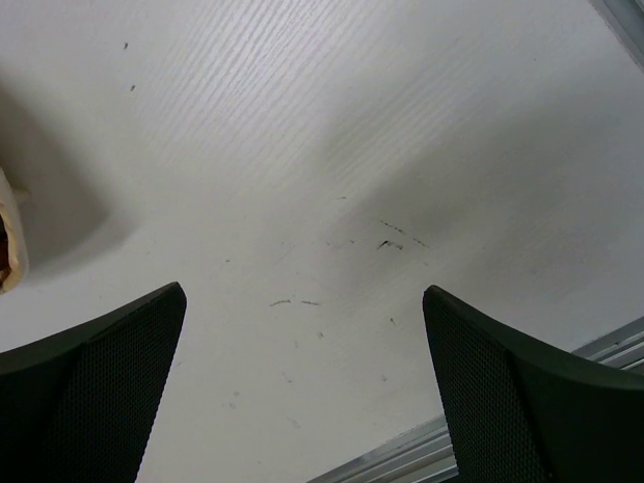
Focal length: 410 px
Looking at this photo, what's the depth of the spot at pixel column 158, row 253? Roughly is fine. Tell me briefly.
11 inches.
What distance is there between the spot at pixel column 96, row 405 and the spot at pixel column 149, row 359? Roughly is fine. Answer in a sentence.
They're about 1 inch apart.
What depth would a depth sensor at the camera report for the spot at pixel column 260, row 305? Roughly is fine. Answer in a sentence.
It's 11 inches away.
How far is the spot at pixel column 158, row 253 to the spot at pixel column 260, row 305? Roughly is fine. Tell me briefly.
approx 3 inches
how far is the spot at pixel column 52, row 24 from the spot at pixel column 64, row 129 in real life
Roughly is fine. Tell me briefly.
About 2 inches, straight-line.
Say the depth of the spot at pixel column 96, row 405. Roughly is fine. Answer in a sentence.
It's 4 inches away.
